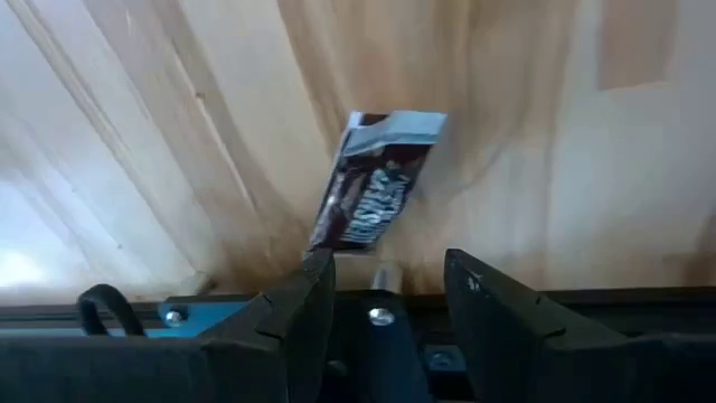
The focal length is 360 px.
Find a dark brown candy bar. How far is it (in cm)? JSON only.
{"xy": [375, 184], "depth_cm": 12.5}
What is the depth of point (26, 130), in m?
0.169
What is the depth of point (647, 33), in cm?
9.6
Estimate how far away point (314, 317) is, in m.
0.076
